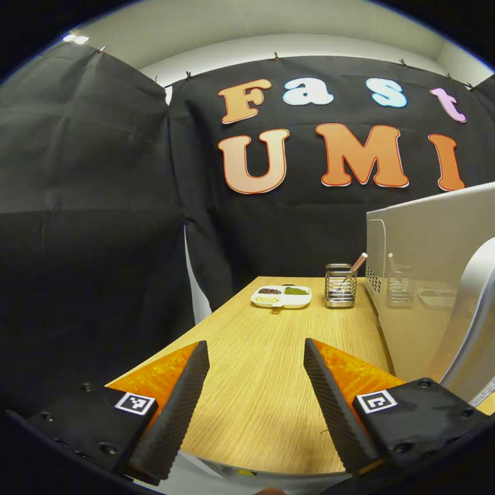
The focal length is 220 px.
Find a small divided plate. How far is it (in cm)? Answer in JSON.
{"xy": [293, 301], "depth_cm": 54.3}
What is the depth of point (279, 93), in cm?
77.7
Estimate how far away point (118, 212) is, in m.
0.65
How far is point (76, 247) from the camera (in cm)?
49.4
